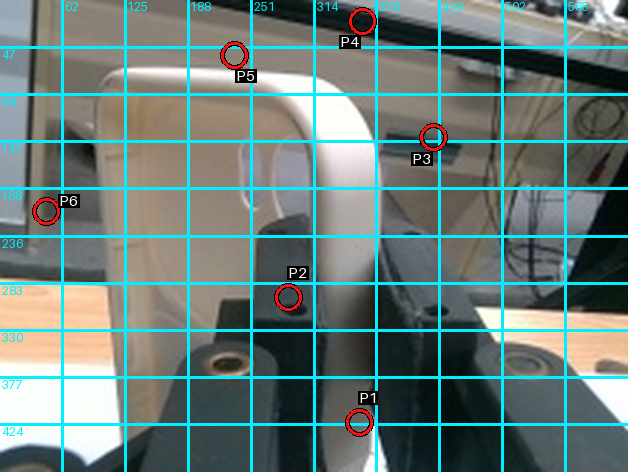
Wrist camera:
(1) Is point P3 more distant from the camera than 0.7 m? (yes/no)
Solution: yes
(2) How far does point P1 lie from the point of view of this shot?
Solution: 0.10 m
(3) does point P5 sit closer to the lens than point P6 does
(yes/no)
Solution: yes
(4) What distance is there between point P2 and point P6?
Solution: 1.61 m
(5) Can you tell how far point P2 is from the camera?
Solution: 0.09 m
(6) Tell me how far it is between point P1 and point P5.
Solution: 1.29 m
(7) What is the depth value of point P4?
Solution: 1.01 m
